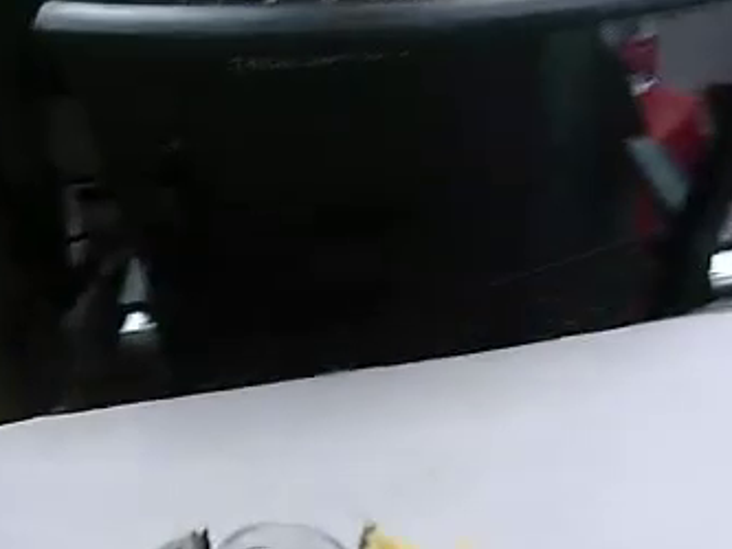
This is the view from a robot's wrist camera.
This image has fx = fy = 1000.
Q1. Tell me the distance from the viewpoint to point (533, 405). (Unit: millimetres)
A1. Roughly 471 mm

Q2. Looking at this photo, what's the depth of point (629, 510)? (Unit: millimetres)
A2. Roughly 424 mm

Q3. What's the distance to point (491, 381) from the camera position? (Unit: millimetres)
A3. Roughly 484 mm

